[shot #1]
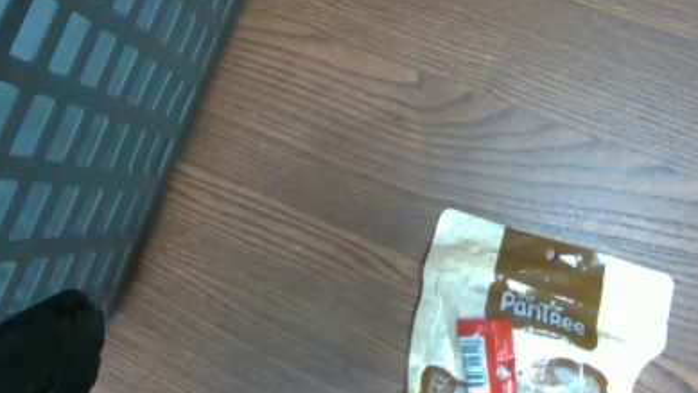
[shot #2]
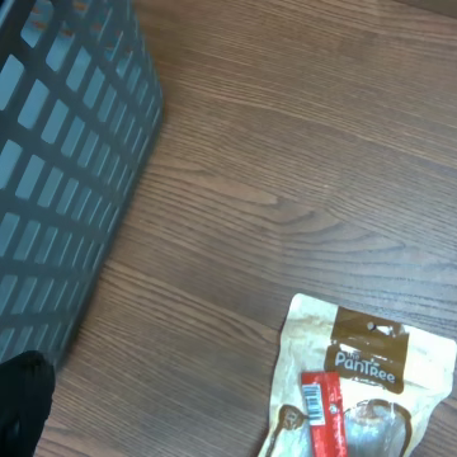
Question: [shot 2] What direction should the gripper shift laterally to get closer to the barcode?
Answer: right

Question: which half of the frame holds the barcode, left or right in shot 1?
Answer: right

